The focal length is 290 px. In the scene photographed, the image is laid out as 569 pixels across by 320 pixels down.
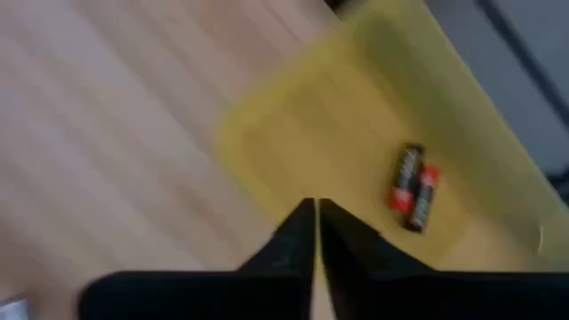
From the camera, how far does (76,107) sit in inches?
7.12

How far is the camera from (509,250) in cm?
23.0

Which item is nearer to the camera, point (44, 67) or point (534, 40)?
point (44, 67)

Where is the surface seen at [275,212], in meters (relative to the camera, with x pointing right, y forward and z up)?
(-0.008, 0.200, -0.035)

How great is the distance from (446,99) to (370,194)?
0.10 meters

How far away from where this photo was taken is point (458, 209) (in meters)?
0.22

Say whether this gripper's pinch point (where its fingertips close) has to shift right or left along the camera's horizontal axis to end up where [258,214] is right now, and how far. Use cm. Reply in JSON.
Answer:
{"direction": "left", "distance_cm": 3.1}

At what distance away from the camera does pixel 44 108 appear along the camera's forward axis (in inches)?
6.99

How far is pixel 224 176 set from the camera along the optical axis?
0.643 feet

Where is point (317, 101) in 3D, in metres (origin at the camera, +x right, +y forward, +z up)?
(0.022, 0.207, 0.044)

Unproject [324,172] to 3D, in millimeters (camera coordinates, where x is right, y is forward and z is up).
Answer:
(26, 207, -8)

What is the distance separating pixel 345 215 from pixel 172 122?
0.15 metres

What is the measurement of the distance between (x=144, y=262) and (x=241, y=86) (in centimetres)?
13.4

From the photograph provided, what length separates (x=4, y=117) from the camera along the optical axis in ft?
0.57

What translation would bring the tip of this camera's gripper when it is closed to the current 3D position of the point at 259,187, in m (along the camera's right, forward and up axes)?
(-0.030, 0.090, 0.001)

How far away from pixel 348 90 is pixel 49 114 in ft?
0.65

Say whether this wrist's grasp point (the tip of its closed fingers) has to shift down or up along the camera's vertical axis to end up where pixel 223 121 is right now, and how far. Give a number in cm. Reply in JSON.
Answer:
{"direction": "up", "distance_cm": 4.6}

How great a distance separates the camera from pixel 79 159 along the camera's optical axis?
181mm

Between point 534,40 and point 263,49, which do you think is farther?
point 534,40

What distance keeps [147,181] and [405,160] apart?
18.1cm

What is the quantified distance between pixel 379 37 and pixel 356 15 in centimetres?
2.3

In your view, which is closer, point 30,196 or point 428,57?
point 30,196

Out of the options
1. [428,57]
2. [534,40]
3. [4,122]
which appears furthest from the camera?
[534,40]

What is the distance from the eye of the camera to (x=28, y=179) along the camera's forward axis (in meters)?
0.18

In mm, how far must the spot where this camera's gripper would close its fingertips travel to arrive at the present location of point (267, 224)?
98

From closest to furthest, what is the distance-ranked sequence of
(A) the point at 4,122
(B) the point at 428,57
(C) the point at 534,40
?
(A) the point at 4,122 → (B) the point at 428,57 → (C) the point at 534,40

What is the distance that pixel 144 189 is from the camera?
0.19 m
